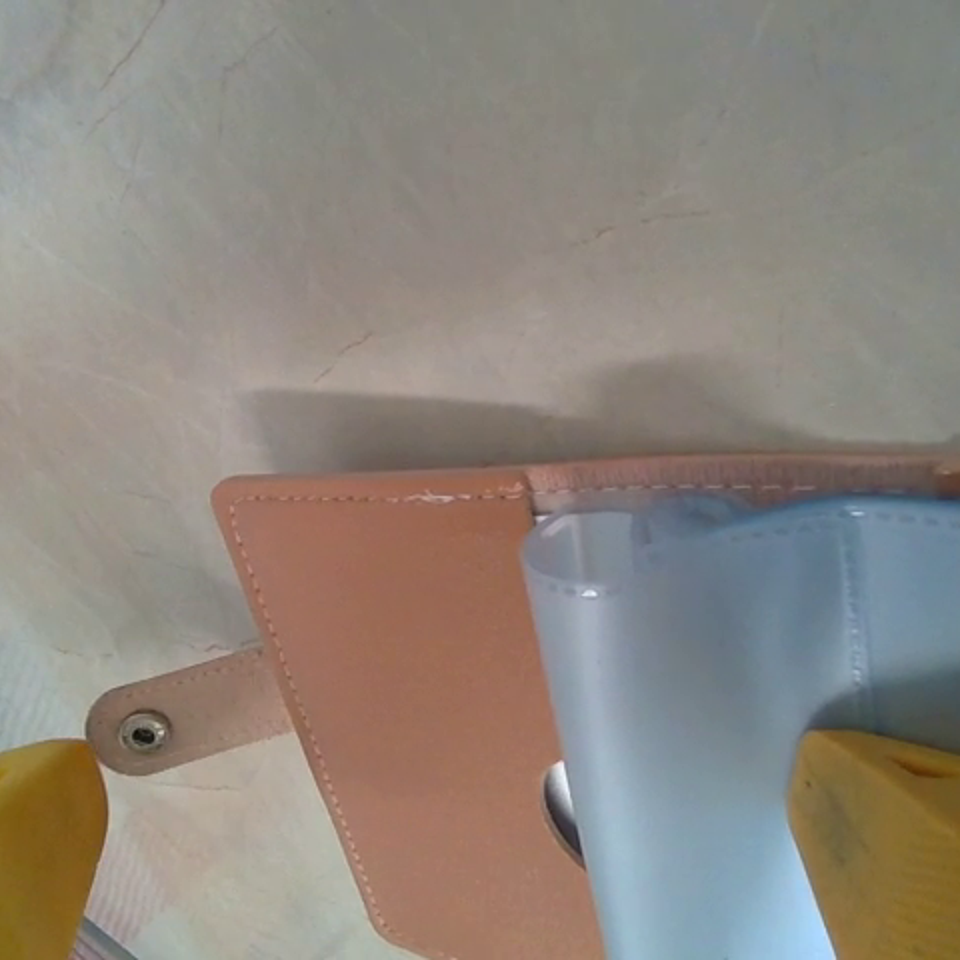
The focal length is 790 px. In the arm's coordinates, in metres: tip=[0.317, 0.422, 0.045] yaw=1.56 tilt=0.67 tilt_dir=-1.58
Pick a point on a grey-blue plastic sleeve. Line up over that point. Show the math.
Grey-blue plastic sleeve: pixel (705, 699)
Where the gripper would land: (536, 689)
Gap right in the picture ≈ 0.022 m
Gap up in the picture ≈ 0.008 m
Picture right, in the arm's axes = (cos(yaw), sin(yaw)) = (cos(1.56), sin(1.56)) = (0.011, 1.000)
Picture up, in the arm's axes = (-sin(yaw), cos(yaw)) = (-1.000, 0.011)
Move = gap right · picture right + gap up · picture up = 0.022 · (0.011, 1.000) + 0.008 · (-1.000, 0.011) = (-0.008, 0.022) m
Target = tip + move = (0.317, 0.422) + (-0.008, 0.022) = (0.309, 0.444) m
Length of the move = √((-0.008)² + 0.022²) = 0.023 m
Lined up to begin with (within 0.02 m)? 0.023 ≥ 0.02, so no
